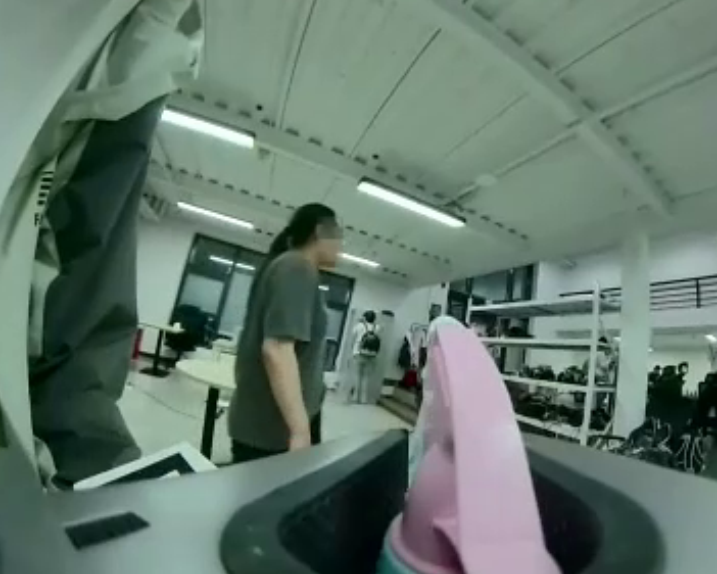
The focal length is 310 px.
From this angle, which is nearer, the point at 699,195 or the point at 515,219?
the point at 699,195

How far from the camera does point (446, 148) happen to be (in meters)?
2.292

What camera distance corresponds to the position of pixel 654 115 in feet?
3.945

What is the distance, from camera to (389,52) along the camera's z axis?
5.238 feet

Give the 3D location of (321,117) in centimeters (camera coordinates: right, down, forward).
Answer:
(-34.1, -134.8, 236.1)

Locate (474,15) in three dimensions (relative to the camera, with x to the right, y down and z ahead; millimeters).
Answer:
(491, -1360, 1161)

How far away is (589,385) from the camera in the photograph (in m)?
1.919

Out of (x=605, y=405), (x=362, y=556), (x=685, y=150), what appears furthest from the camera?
(x=605, y=405)

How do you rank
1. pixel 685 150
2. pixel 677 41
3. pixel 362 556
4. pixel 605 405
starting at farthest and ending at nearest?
pixel 605 405
pixel 685 150
pixel 677 41
pixel 362 556

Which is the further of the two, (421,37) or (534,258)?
(534,258)

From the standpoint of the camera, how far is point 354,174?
2.836m

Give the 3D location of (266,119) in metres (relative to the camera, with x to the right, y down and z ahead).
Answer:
(-0.842, -1.421, 2.539)

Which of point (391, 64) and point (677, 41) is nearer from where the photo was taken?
point (677, 41)

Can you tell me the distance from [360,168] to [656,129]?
96.10 inches

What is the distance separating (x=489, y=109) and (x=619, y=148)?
38.46 inches

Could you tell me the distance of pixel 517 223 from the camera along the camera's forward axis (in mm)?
3050

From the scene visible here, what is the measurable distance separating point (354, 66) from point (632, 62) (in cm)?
165.8

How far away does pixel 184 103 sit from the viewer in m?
2.392

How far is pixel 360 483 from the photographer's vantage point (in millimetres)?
76

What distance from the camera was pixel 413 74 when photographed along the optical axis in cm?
171.0

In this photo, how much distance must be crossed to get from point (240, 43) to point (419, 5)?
4.186ft

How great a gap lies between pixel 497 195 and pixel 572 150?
0.917 meters

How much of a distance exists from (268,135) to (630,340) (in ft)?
12.093
